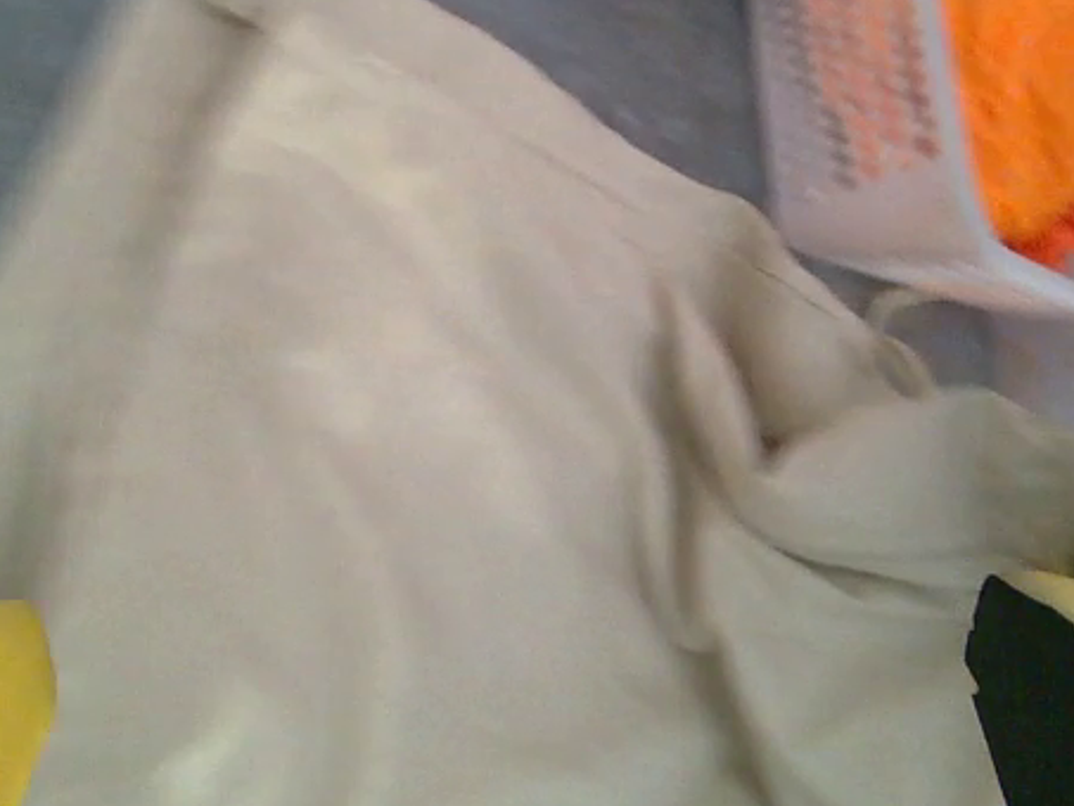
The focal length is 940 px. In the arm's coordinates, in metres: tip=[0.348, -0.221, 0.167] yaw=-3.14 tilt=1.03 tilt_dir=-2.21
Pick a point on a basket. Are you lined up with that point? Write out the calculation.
Basket: pixel (871, 171)
Spot straight below the gripper: (11, 599)
Error right in the image ≈ 0.296 m
Error up in the image ≈ 0.167 m
Image right, in the arm's axes = (cos(yaw), sin(yaw)) = (cos(-3.14), sin(-3.14)) = (-1.000, -0.002)
Image up, in the arm's axes = (-sin(yaw), cos(yaw)) = (0.002, -1.000)
Move = error right · image right + error up · image up = 0.296 · (-1.000, -0.002) + 0.167 · (0.002, -1.000) = (-0.296, -0.168) m
Target = tip + move = (0.348, -0.221) + (-0.296, -0.168) = (0.052, -0.389) m
Length of the move = √((-0.296)² + (-0.168)²) = 0.340 m
Lined up (within 0.02 m)? 0.340 ≥ 0.02, so no
